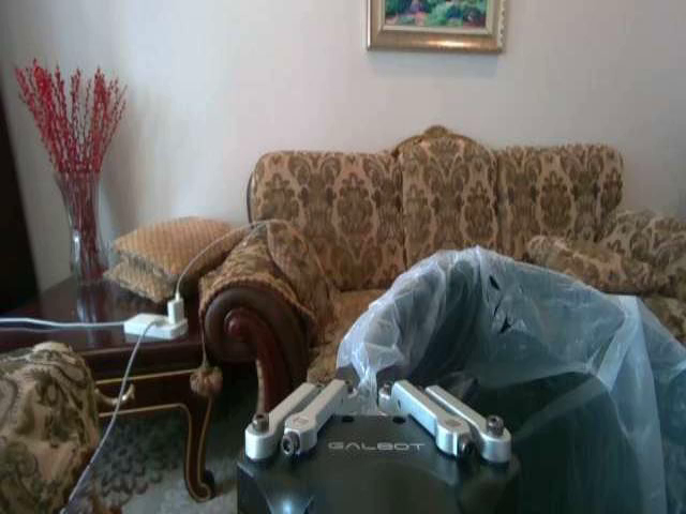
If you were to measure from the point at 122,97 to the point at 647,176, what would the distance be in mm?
3283

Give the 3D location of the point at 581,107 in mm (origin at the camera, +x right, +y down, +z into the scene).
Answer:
(1510, -727, 2217)

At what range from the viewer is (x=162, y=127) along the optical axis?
6.024 feet

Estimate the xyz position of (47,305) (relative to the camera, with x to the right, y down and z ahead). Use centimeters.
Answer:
(-124.4, 15.0, 142.9)

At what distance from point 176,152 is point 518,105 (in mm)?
2030

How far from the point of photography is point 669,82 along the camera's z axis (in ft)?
7.498

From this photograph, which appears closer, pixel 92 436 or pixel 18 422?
pixel 18 422

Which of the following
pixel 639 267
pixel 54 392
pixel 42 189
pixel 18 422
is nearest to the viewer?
pixel 18 422

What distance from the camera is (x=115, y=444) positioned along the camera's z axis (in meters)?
1.544

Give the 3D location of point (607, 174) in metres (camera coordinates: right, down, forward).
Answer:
(1.477, -0.357, 1.952)

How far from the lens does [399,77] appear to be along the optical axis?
201.4 cm

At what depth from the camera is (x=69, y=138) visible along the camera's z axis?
1588 mm

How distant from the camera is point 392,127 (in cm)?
204.8

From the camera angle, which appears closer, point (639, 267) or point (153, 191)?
point (639, 267)

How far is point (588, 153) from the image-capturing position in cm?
195.7

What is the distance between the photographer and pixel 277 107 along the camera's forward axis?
6.305 feet

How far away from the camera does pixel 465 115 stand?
2.110 metres

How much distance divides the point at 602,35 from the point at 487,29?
31.18 inches

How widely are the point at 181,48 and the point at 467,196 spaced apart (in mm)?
1610

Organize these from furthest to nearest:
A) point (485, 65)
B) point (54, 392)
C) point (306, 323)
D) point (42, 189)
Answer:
point (485, 65), point (42, 189), point (306, 323), point (54, 392)

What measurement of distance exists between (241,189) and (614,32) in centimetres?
242.4

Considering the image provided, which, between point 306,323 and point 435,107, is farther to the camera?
point 435,107

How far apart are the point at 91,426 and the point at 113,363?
1.532 ft
